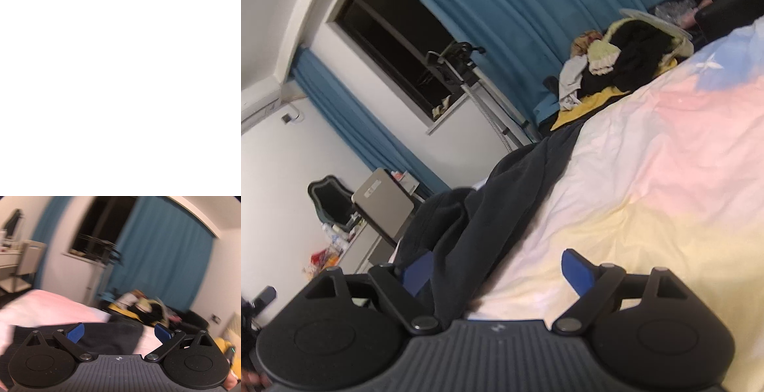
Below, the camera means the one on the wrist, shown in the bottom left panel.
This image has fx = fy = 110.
**Question:** From the camera's point of view, how much farther is the surface at (149,330) than the pastel bed cover at (45,307)?
**Answer:** ~0.24 meters

**Question:** what's the real distance the pastel bed cover at (45,307) to the surface at (96,262)
**Answer:** ~1.27 meters

**Question:** Which lies at a shorter distance from the camera: the surface at (180,269) or the surface at (158,224)?
**Answer:** The surface at (158,224)

**Question:** How far is it from the surface at (149,330) over to the surface at (123,266)?
**Answer:** ~1.09 meters

**Question:** How far back from the lens is the surface at (123,266)?
**Answer:** ~1.57 meters

**Question:** At what distance from the camera does the surface at (56,246) appear?
**Answer:** ~1.45 meters

